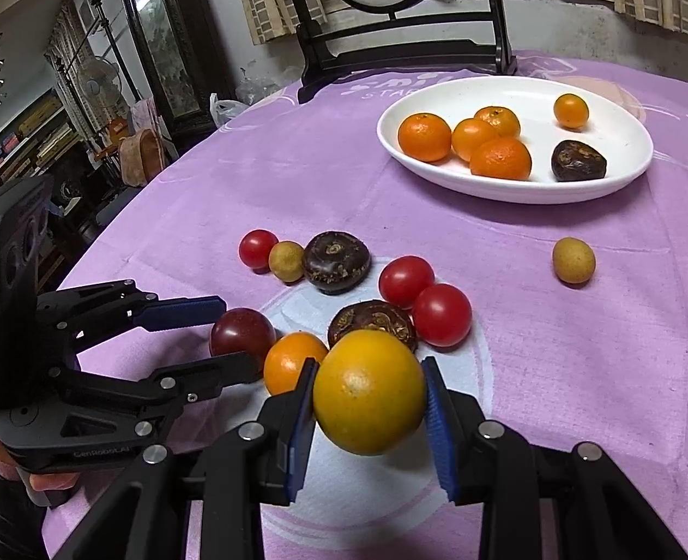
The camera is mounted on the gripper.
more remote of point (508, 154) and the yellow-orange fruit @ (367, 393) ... point (508, 154)
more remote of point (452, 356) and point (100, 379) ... point (452, 356)
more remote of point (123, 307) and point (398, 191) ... point (398, 191)
